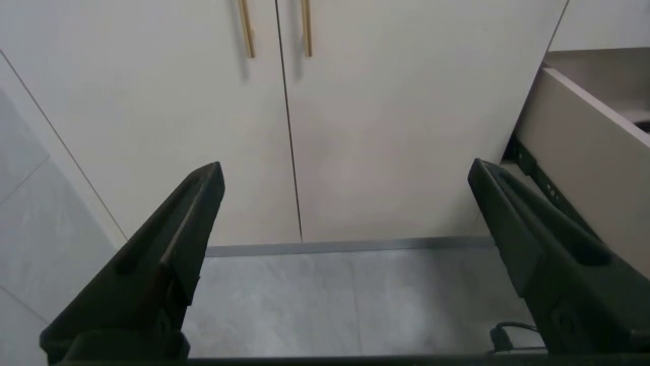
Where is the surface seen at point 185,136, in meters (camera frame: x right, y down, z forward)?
(-0.246, -0.085, 0.585)

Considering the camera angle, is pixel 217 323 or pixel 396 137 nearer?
pixel 396 137

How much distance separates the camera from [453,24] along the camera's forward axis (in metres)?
0.487

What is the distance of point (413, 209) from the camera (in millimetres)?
770

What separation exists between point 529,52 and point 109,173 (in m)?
0.767

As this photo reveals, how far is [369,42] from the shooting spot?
0.498 m

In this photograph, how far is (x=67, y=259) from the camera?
619mm

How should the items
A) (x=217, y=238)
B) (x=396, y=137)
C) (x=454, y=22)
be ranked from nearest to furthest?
(x=454, y=22), (x=396, y=137), (x=217, y=238)

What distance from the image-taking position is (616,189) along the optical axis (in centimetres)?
43.8

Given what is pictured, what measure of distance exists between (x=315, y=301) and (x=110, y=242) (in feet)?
1.660

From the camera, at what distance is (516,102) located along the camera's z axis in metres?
0.584

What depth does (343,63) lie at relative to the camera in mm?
518

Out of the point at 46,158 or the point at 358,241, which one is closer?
the point at 46,158

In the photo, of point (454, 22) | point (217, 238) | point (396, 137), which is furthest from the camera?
point (217, 238)

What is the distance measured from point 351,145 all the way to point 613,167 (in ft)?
1.280

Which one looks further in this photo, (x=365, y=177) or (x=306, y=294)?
(x=306, y=294)

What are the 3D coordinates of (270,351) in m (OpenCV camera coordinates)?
(-0.123, 0.382, 0.755)

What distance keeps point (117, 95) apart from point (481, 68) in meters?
0.588

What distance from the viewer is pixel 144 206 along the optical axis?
691 millimetres

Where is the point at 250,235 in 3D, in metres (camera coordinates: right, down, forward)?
(-0.176, 0.120, 0.790)

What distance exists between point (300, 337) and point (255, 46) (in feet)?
2.102

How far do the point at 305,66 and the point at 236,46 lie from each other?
0.349ft

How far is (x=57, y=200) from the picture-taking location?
0.598 meters
